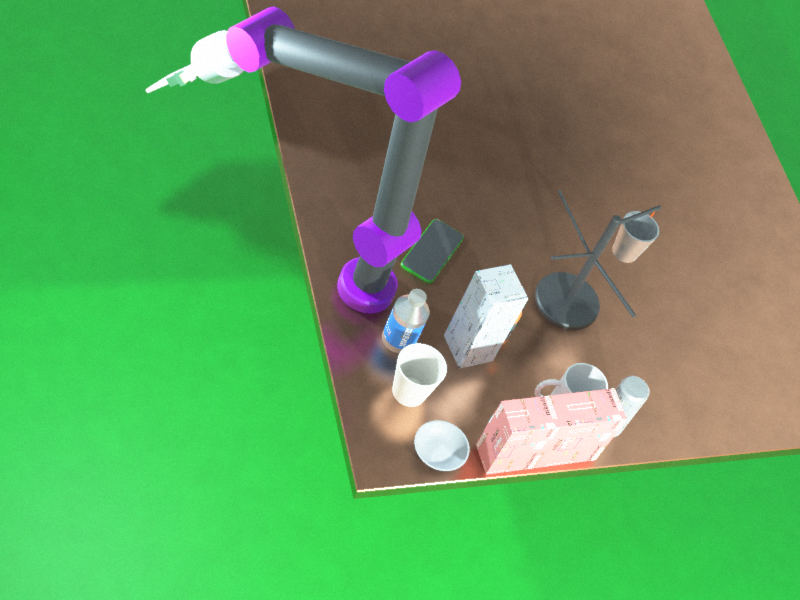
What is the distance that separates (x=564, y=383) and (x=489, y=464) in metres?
0.195

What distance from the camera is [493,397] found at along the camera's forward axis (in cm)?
239.9

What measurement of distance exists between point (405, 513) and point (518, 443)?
3.346ft

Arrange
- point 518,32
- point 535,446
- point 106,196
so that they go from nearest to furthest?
point 535,446, point 518,32, point 106,196

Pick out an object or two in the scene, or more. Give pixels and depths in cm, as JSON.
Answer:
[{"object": "bowl", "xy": [442, 445], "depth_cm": 231.2}]

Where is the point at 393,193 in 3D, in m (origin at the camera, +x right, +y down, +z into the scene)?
(-0.011, -0.174, 2.209)

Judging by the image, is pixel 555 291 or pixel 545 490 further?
pixel 545 490

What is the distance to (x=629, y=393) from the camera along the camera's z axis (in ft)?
7.573

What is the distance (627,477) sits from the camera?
3.407 m

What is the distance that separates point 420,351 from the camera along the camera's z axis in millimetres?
2326

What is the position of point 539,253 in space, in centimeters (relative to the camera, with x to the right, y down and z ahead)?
(27.0, -9.0, 261.7)

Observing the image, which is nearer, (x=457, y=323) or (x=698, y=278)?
(x=457, y=323)

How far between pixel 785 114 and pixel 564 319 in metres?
2.149

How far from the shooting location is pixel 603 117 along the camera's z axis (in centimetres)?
287.8

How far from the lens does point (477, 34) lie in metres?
2.928

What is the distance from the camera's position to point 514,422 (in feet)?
7.217

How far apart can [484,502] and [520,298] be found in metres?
1.103

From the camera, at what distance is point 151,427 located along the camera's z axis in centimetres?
315.9
